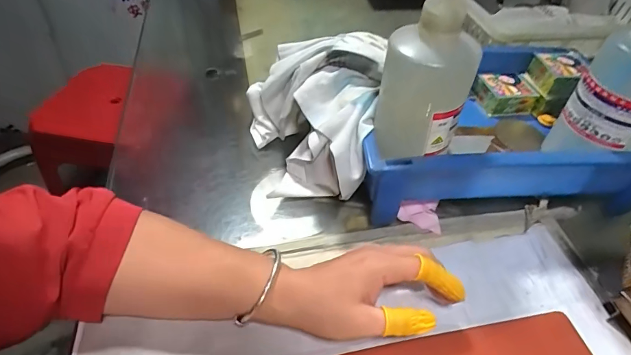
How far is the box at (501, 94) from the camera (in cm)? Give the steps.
Edges: (472, 94), (540, 95)
Real size ~ 8.2 cm
Apparent size = sqrt((540 - 472)**2 + (95 - 94)**2) = 68 px
Focal length ~ 390 px
Distance from the camera = focal length * real size / apparent size = 390 * 8.2 / 68 = 47.0 cm
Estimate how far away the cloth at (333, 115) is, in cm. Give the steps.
Edges: (341, 34), (341, 200)
Real size ~ 17.5 cm
Apparent size = 200 - 34 = 166 px
Distance from the camera = focal length * real size / apparent size = 390 * 17.5 / 166 = 41.1 cm
